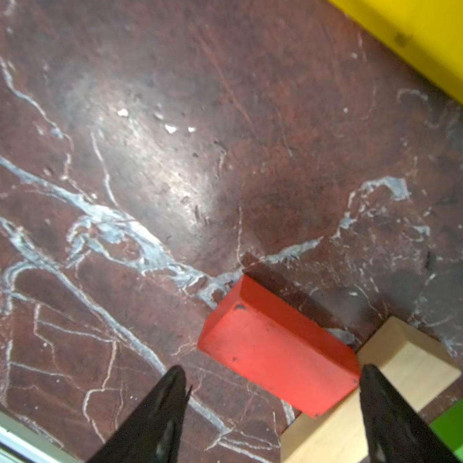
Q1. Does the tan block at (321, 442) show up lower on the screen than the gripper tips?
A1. yes

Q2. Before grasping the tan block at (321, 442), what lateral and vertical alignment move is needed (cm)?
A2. right 2.2, then down 4.9

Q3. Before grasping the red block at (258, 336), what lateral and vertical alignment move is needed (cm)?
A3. left 0.6, then up 1.0

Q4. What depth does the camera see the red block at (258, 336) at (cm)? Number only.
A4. 9.8

